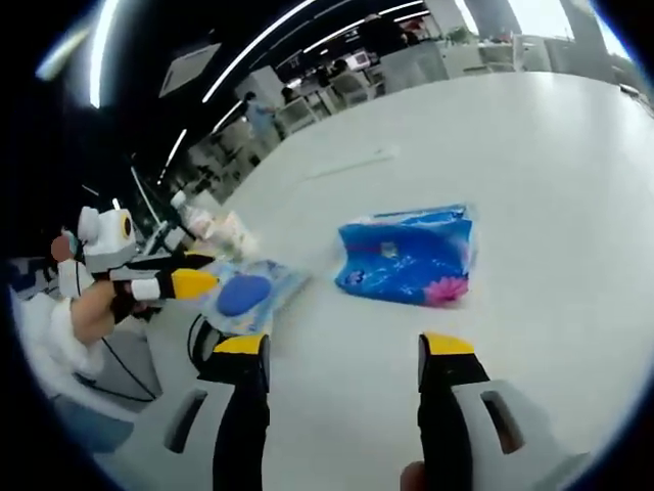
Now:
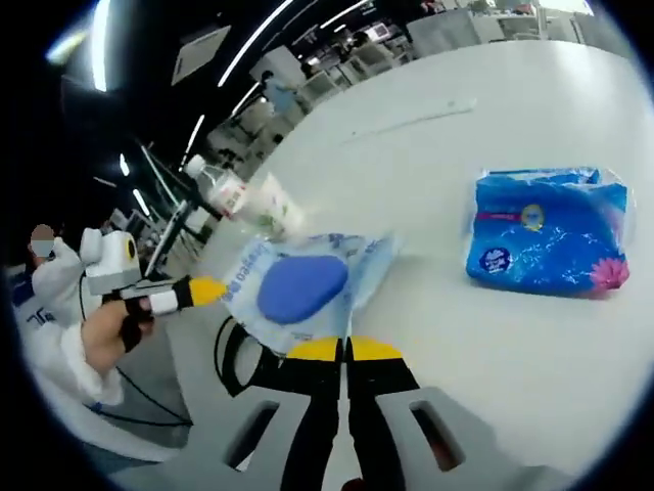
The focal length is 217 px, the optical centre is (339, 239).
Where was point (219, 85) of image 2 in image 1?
[203, 101]
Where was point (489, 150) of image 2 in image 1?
[387, 196]
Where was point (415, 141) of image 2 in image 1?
[341, 187]
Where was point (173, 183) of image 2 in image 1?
[155, 202]
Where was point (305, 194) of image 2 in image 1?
[260, 225]
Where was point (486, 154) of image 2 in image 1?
[384, 200]
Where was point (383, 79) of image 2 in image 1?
[341, 119]
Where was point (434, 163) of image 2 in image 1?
[346, 207]
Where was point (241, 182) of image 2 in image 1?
[212, 214]
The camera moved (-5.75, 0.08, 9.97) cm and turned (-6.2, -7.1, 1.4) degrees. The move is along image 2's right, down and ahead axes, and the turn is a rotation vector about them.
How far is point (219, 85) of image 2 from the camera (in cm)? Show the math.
In image 1: (203, 101)
Lens distortion: too large to triangulate
Depth by eye: about 344.8 cm
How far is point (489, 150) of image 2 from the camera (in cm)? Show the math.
In image 1: (387, 196)
Lens distortion: too large to triangulate
Depth by eye: about 17.2 cm
